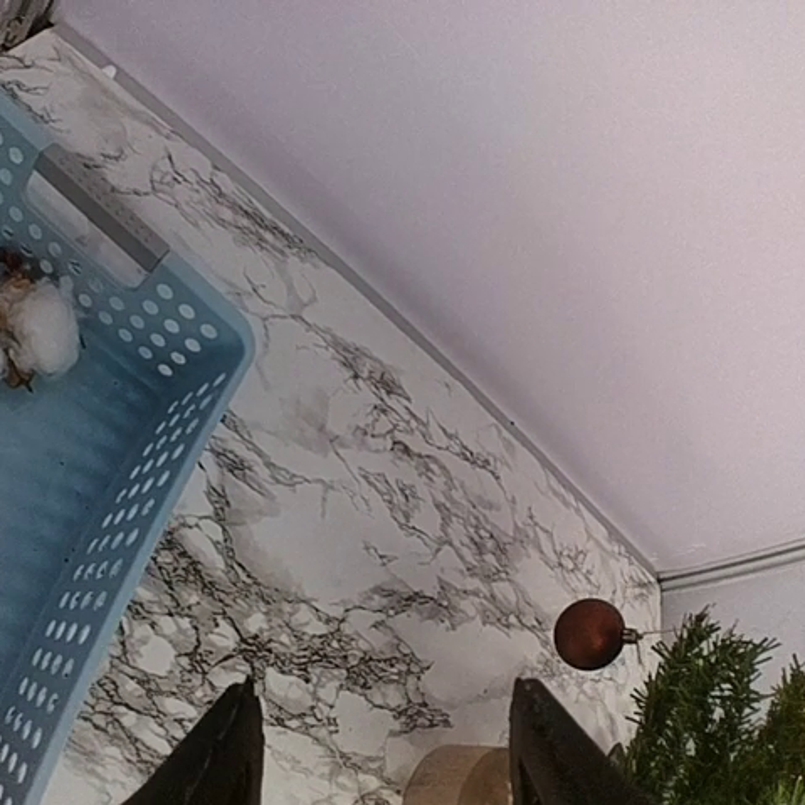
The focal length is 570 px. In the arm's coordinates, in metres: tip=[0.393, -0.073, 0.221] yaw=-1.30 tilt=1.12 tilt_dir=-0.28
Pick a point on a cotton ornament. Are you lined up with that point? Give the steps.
Cotton ornament: at (2, 321)
Going straight down, the gripper lands at: (61, 662)
Gap right in the picture: about -0.067 m
Gap up in the picture: about 0.151 m
Picture right, in the arm's axes = (cos(yaw), sin(yaw)) = (cos(-1.30), sin(-1.30)) = (0.267, -0.964)
Picture up, in the arm's axes = (-sin(yaw), cos(yaw)) = (0.964, 0.267)
Move = gap right * picture right + gap up * picture up = -0.067 * (0.267, -0.964) + 0.151 * (0.964, 0.267) = (0.128, 0.105) m
Target = tip + move = (0.393, -0.073) + (0.128, 0.105) = (0.521, 0.032) m
Distance to move = sqrt(0.128^2 + 0.105^2) = 0.166 m
Lined up (within 0.02 m)? 0.166 >= 0.02, so no
